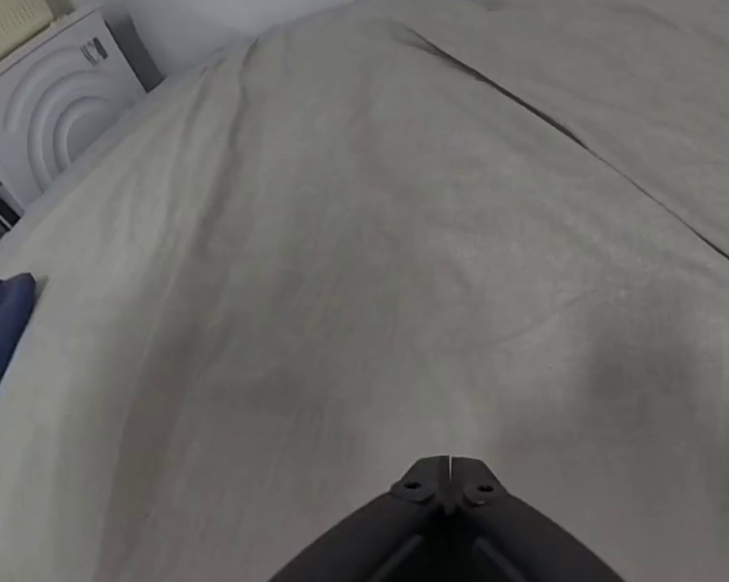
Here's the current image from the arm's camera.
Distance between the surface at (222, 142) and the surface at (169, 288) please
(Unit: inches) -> It's about 9.4 in.
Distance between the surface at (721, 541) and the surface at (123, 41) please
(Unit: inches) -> It's about 71.4 in.
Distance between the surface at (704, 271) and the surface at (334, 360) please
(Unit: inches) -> It's about 7.3 in.
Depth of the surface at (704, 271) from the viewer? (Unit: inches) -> 6.7 in from the camera.
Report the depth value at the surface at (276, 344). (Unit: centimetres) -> Its depth is about 25.9 cm.
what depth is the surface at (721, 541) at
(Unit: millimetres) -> Looks like 111 mm.
